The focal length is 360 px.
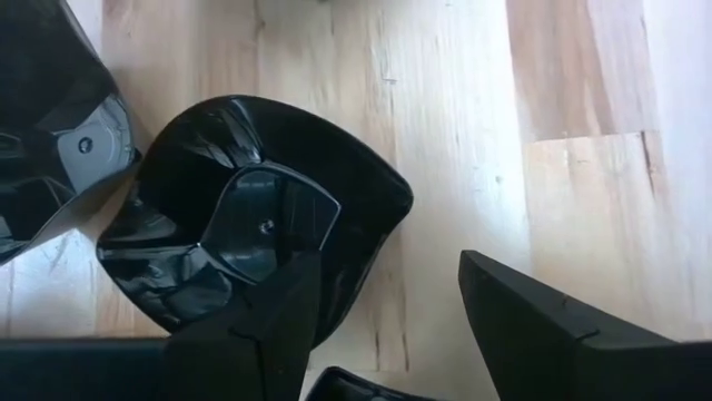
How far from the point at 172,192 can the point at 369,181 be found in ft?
0.208

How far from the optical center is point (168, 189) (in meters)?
0.116

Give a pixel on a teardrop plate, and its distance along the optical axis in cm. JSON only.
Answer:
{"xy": [256, 212], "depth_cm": 11.2}

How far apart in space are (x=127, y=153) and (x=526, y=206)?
0.135 meters

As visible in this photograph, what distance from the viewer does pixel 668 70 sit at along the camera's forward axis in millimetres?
118

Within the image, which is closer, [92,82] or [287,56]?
[92,82]

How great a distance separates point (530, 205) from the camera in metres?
0.123

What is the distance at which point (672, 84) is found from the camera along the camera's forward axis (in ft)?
0.387

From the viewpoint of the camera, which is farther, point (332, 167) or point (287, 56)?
point (287, 56)

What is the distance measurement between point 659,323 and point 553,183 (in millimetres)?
54

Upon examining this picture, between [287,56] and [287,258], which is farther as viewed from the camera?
[287,56]

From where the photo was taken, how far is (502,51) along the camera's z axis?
12.9 cm

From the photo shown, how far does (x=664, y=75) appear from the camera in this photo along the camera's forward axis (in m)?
0.119

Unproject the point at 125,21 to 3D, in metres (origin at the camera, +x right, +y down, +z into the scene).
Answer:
(-0.104, -0.082, 0.162)

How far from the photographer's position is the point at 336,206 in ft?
0.361

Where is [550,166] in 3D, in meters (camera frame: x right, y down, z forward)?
(0.067, -0.012, 0.123)

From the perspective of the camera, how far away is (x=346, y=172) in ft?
0.365

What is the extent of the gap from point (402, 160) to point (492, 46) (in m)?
0.053
